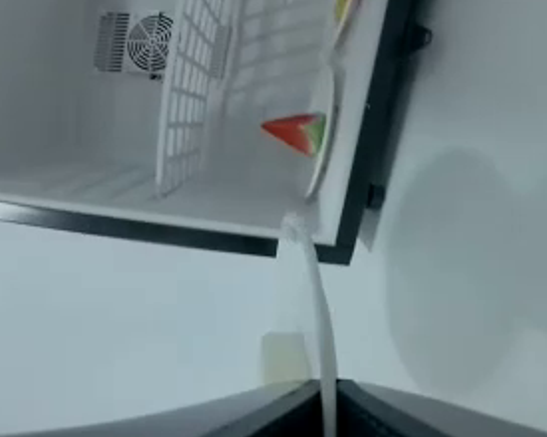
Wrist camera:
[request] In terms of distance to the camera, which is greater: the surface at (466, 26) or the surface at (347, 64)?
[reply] surface at (347, 64)
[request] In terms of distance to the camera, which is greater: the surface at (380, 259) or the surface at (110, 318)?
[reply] surface at (110, 318)
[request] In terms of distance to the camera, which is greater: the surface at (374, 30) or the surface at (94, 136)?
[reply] surface at (94, 136)
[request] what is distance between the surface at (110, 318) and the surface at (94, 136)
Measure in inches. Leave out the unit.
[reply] 19.9
